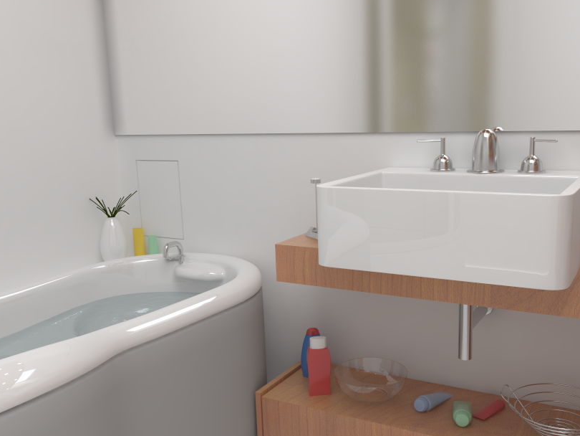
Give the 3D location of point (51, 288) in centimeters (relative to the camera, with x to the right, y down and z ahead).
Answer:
(-84, 25, 226)

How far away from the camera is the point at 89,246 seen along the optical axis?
2717 millimetres

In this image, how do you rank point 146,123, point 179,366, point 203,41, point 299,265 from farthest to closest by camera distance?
point 146,123
point 203,41
point 299,265
point 179,366

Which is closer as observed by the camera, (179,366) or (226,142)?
(179,366)

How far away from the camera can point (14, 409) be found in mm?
1255

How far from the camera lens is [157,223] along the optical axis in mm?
2771

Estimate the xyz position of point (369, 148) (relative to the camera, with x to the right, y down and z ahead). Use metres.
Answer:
(0.27, -0.24, 2.20)

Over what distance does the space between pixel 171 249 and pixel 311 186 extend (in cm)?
76

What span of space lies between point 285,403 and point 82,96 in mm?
1490

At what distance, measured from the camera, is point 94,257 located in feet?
8.98

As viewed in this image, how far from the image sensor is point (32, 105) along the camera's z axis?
8.03ft

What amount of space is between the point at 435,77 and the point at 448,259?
0.74 m

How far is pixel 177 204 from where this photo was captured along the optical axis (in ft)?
8.83

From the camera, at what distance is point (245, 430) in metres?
2.15

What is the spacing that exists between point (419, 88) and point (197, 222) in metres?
1.09

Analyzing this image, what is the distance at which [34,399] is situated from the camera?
1.30 m

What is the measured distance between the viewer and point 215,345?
200cm

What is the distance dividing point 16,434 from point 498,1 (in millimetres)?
1701

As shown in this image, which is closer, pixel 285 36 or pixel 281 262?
pixel 281 262

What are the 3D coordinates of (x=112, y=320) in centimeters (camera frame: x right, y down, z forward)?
(-61, 35, 220)

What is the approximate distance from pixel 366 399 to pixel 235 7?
1.47 m

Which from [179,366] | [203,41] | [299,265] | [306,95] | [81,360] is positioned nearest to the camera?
[81,360]

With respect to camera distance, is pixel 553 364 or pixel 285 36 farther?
pixel 285 36
